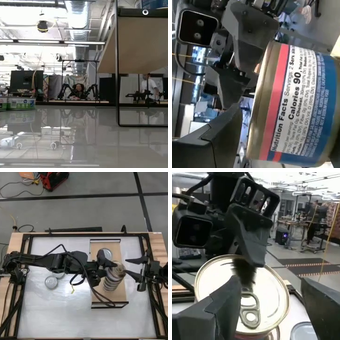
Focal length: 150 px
Query: Work out how far left or right the red-and-blue-labelled tin @ [300, 102] is from the claw. (in cm)
Result: Right: 0.8 cm.
